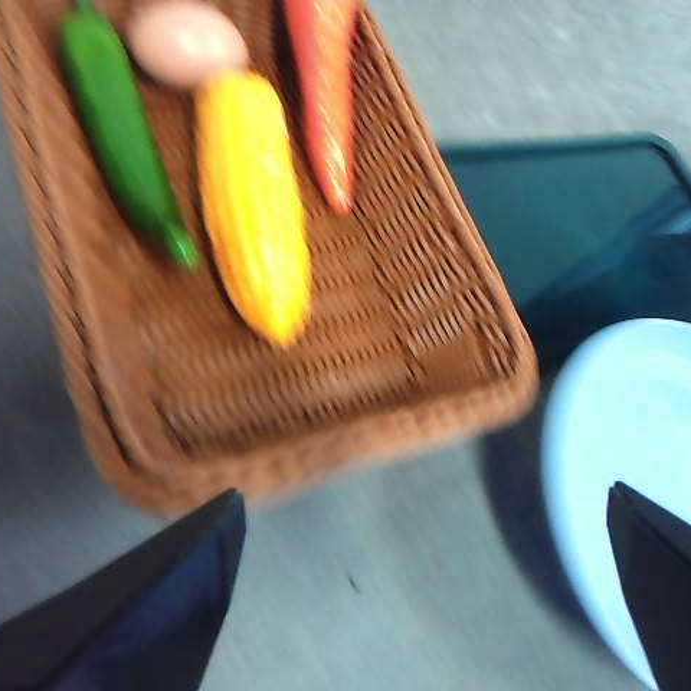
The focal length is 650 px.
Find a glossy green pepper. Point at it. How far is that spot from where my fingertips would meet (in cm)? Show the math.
Where the fingertips would meet: pixel (433, 503), depth: about 12.3 cm
Glossy green pepper: pixel (123, 130), depth: about 31.1 cm
Ahead = object depth - fingertip depth = 31.1 - 12.3 = 18.8 cm
Right of the fingertips: about -14.6 cm
Down from the fingertips: about -13.2 cm
Distance = sqrt(ahead^2 + right^2 + down^2) = sqrt(18.8^2 + (-14.6)^2 + (-13.2)^2) = 27.2 cm
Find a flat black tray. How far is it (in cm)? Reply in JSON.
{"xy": [590, 232], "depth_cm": 47.4}
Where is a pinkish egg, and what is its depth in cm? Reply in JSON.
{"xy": [189, 38], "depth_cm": 33.7}
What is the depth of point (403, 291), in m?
0.358
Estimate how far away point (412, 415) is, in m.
0.281
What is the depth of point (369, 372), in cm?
34.2
